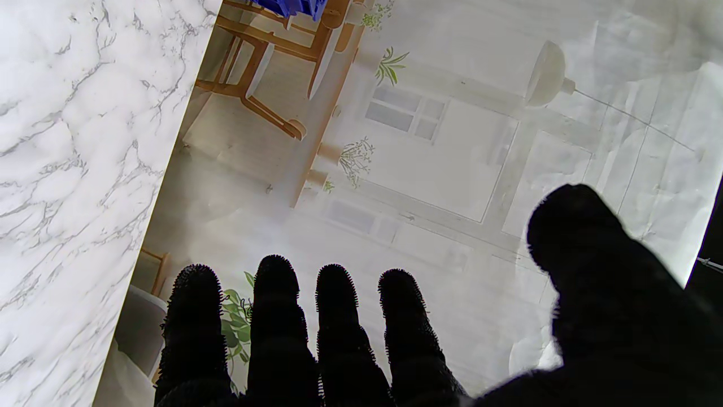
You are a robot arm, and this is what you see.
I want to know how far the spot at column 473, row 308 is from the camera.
61.0 cm
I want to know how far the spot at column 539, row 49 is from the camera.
62.5 cm
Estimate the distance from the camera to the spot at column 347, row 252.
62.9 cm
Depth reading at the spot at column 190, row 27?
36.5 cm
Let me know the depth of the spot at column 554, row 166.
61.7 cm
